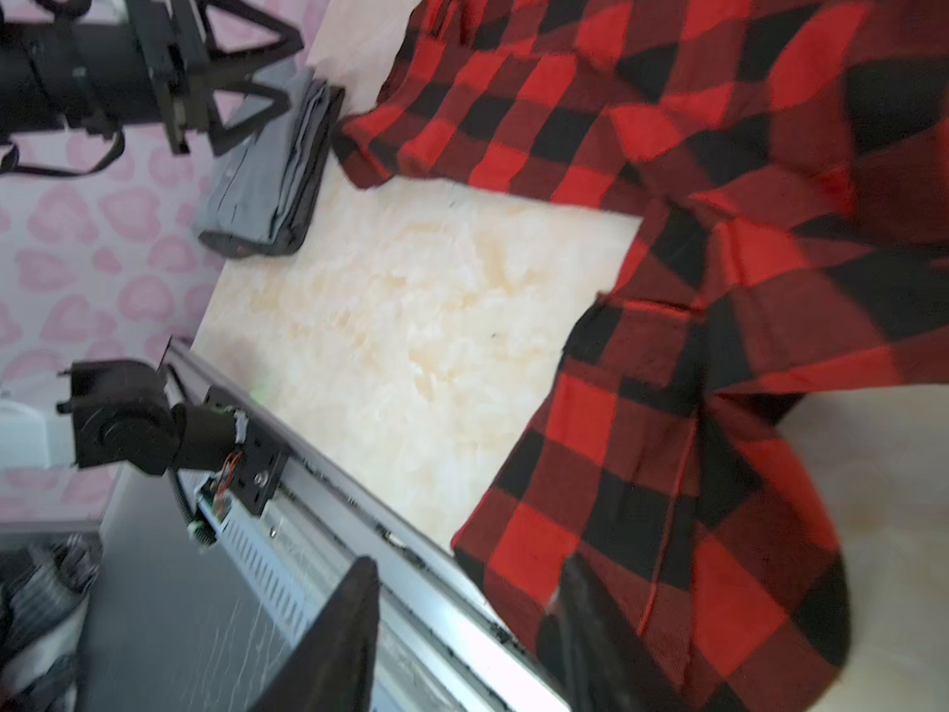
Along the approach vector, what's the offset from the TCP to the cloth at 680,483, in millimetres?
88 millimetres from the fingertips.
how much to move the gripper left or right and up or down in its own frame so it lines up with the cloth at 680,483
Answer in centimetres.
It's 10.5 centimetres right and 6.1 centimetres down.
